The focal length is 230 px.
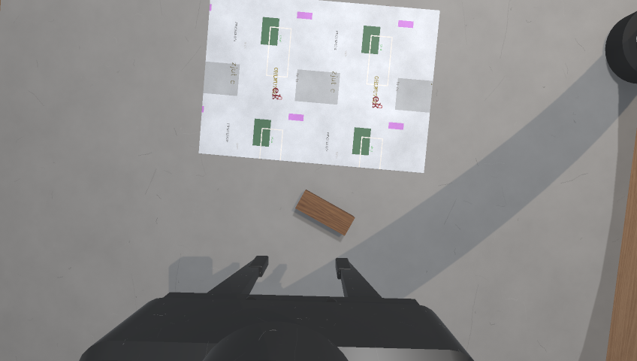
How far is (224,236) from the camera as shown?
1.009 feet

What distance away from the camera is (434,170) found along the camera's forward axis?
304mm

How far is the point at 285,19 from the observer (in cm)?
30.0

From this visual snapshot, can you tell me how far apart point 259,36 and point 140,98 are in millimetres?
175

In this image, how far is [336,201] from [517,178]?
238 mm

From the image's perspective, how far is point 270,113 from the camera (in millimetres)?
303

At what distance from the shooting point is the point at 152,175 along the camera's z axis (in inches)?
12.05

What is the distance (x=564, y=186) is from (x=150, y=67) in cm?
56.3

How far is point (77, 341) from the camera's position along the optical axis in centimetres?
31.2

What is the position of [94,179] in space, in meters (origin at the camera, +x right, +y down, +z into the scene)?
(-0.297, -0.001, 0.307)

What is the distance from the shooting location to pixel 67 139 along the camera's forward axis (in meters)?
0.31

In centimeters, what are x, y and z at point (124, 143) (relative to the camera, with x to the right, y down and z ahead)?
(-25.6, -4.9, 30.5)

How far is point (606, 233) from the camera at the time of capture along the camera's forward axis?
0.998 feet

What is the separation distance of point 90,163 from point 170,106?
0.13 meters
